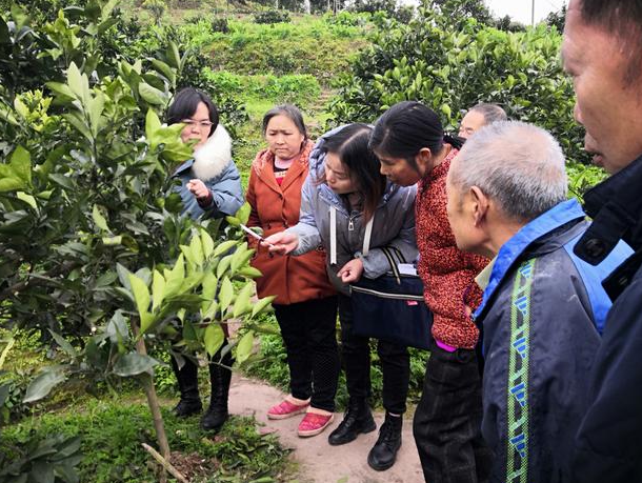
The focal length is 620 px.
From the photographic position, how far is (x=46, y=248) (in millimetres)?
1596

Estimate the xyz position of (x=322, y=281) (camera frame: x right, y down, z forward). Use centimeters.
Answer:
(1, 21, 325)

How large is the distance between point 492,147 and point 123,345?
0.99m

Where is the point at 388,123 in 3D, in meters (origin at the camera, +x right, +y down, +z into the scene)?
(0.26, -0.45, 2.38)

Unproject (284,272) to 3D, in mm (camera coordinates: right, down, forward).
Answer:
(-190, 160, 3230)

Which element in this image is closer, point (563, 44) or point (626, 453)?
point (626, 453)

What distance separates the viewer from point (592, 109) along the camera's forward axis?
970mm

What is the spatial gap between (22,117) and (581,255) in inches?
64.8

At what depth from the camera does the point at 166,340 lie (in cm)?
177

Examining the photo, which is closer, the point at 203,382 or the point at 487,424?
the point at 487,424

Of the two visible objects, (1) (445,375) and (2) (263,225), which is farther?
(2) (263,225)

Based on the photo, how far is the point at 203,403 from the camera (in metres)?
3.71

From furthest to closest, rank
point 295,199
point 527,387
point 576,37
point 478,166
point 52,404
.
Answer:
point 52,404
point 295,199
point 478,166
point 527,387
point 576,37

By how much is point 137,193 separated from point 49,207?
42 cm

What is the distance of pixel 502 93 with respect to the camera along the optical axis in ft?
14.3

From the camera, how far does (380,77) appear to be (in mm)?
4412

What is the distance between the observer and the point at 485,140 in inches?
60.6

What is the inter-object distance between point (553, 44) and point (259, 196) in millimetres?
3420

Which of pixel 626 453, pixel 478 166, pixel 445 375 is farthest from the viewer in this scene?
pixel 445 375

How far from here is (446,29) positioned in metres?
5.09

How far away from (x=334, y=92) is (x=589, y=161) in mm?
13669

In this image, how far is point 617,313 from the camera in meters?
0.83

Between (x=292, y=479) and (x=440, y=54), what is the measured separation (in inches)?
137
